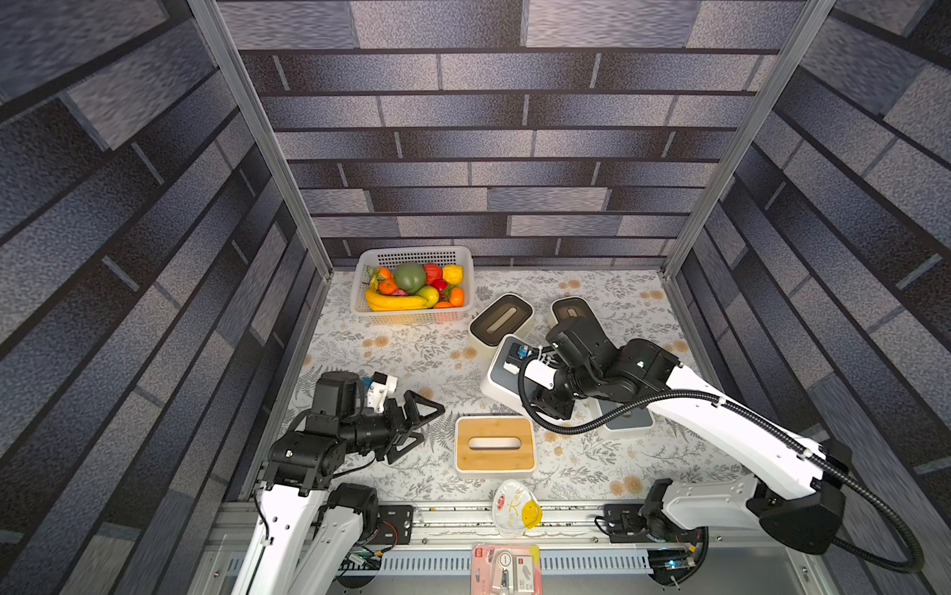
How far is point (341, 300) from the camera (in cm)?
115.1
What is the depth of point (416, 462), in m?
0.837
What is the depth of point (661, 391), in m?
0.452
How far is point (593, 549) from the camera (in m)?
0.726
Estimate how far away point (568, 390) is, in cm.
58.1
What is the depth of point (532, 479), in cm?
81.8
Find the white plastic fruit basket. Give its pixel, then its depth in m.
(393, 284), 1.100 m
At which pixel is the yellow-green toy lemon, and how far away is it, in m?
(429, 292), 1.061 m
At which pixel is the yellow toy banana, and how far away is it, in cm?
(377, 302), 102.0 cm
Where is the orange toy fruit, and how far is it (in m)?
(456, 296), 1.085 m
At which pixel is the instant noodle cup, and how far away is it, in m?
(516, 511), 0.691 m
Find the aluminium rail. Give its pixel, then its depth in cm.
(562, 517), 78.1 cm
